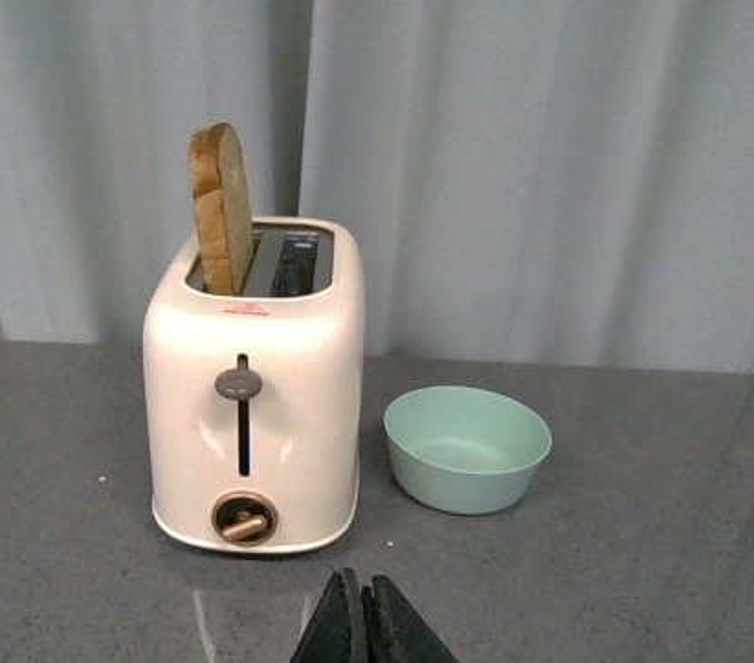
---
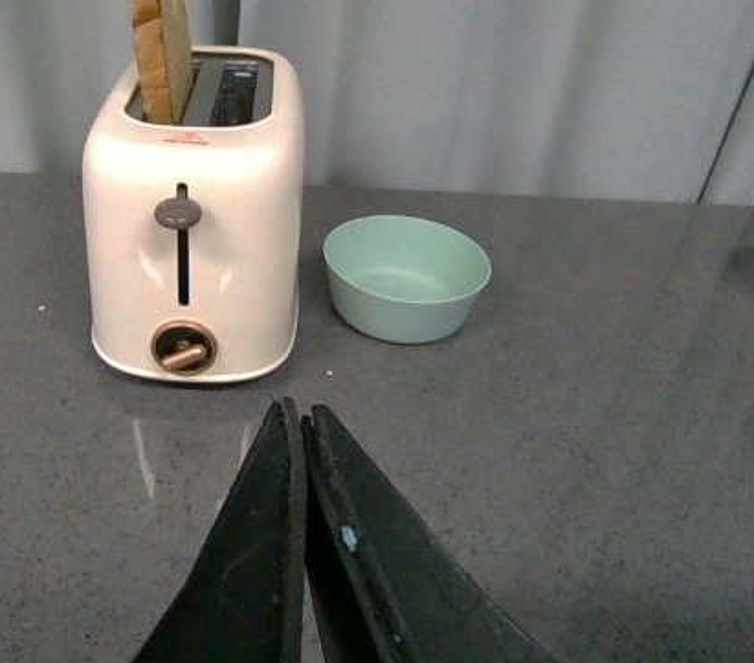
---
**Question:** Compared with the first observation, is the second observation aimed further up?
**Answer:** no

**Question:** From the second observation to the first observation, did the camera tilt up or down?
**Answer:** up

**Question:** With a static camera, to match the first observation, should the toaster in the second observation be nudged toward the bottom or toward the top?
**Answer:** toward the bottom

